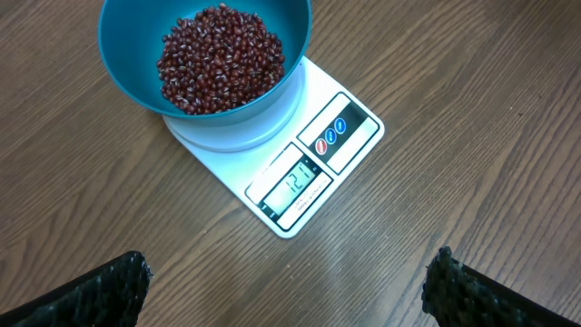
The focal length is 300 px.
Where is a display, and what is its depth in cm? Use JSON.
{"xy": [300, 177], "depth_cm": 28.0}
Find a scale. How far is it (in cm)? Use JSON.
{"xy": [283, 157], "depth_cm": 28.2}
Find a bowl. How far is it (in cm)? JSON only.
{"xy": [136, 21], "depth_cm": 25.9}
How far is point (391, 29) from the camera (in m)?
0.338
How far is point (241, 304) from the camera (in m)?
0.271
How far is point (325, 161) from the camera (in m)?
0.284
